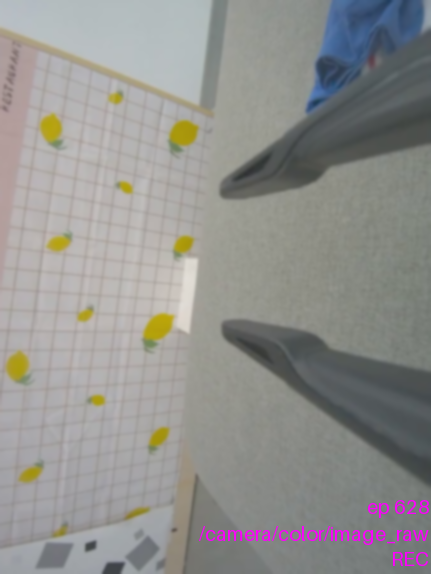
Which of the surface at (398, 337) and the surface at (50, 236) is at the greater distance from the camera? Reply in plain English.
Of the surface at (398, 337) and the surface at (50, 236), the one sitting further away is the surface at (50, 236).
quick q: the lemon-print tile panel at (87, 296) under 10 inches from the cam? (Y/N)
N
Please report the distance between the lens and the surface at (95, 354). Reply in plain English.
The surface at (95, 354) sits 31.1 inches from the camera.
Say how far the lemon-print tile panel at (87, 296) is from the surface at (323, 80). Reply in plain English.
Measured in 3D, the distance from the lemon-print tile panel at (87, 296) to the surface at (323, 80) is 27.3 inches.
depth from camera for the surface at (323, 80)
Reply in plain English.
The camera depth at the surface at (323, 80) is 9.1 inches.
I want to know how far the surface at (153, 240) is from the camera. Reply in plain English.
Relative to the camera, the surface at (153, 240) sits at a depth of 33.0 inches.
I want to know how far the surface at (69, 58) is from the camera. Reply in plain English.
From the viewpoint of this photo, the surface at (69, 58) is 26.9 inches away.
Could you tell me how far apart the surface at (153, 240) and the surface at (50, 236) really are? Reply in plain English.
From the surface at (153, 240) to the surface at (50, 236) it is 9.9 inches.
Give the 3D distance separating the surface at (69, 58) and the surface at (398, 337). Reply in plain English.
Going straight from the surface at (69, 58) to the surface at (398, 337) covers 34.5 inches.
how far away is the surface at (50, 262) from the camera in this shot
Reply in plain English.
In this image, the depth of the surface at (50, 262) is roughly 28.2 inches.
